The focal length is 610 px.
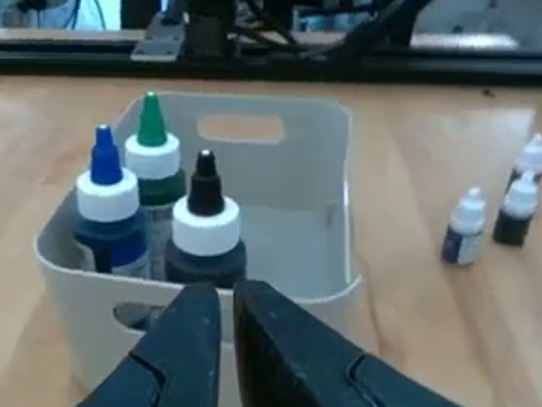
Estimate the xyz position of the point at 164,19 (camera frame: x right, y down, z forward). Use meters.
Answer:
(-0.131, -0.225, 0.732)

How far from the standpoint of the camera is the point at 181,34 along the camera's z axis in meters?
0.695

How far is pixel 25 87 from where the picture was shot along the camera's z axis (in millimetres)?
621

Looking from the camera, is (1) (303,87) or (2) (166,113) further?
(1) (303,87)

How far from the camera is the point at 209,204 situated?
0.837 ft

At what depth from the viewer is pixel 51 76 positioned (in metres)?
0.652

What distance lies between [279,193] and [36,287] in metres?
0.173

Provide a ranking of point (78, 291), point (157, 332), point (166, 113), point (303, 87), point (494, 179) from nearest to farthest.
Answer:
point (157, 332) → point (78, 291) → point (166, 113) → point (494, 179) → point (303, 87)

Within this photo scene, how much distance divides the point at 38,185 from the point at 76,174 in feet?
0.105

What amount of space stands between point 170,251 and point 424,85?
47.0 centimetres

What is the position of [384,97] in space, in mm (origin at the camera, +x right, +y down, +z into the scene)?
(111, -107, 639)

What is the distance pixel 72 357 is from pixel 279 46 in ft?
1.575

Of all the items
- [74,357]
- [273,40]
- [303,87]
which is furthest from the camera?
[273,40]

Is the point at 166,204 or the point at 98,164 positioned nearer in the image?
the point at 98,164

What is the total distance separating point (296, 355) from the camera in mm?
78

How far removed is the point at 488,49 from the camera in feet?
2.376

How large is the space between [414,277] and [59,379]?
217 mm

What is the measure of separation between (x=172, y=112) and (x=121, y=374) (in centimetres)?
34.4

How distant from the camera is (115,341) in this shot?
26.0cm

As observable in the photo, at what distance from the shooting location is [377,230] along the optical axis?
43.0 centimetres

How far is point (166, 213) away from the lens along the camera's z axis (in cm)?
29.6

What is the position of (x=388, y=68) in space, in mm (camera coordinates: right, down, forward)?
(119, -140, 662)

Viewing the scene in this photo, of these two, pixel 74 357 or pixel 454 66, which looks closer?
pixel 74 357
